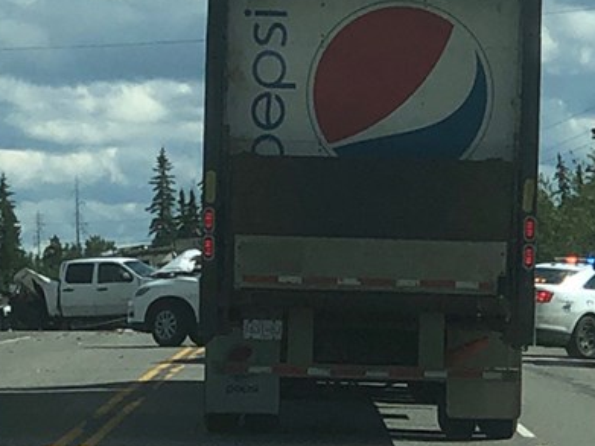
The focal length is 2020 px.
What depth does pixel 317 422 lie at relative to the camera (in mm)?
19997

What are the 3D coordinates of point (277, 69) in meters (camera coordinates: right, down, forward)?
(-0.17, -1.33, 17.45)

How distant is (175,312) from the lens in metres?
37.2

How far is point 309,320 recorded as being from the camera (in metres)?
17.5

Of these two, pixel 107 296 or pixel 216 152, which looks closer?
pixel 216 152

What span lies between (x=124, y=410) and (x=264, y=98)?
4.97 metres

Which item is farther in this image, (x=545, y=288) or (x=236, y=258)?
(x=545, y=288)

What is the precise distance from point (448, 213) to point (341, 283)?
109cm

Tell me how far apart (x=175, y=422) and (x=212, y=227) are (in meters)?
3.06

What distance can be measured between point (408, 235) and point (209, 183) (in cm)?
176

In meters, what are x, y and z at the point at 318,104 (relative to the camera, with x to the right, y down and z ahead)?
(0.18, -1.03, 17.56)

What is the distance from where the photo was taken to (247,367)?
1757 cm

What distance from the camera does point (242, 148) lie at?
57.2 ft

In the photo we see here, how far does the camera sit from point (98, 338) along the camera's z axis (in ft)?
145

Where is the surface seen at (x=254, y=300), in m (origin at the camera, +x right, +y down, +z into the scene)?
(-0.37, 0.67, 17.37)

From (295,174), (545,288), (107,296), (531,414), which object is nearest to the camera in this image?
(295,174)

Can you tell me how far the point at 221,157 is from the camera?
678 inches

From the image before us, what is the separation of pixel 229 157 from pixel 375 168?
1249 mm

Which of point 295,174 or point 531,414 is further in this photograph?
point 531,414

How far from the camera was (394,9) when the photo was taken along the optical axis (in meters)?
17.5

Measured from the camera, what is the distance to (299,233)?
17.2 metres

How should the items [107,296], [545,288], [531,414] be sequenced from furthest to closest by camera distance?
1. [107,296]
2. [545,288]
3. [531,414]

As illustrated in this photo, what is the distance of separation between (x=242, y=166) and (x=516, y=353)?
2928mm
